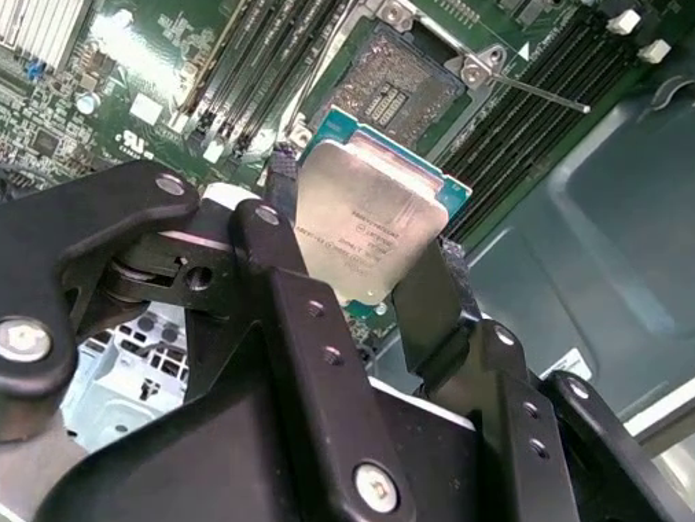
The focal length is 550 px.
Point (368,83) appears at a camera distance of 10 in.
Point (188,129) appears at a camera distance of 10 in.
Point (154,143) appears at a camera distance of 11 in.
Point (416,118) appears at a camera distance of 10 in.
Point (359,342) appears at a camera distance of 13 in.
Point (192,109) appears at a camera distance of 10 in.
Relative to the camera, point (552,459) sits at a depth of 3 in.
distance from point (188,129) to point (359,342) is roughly 6 in
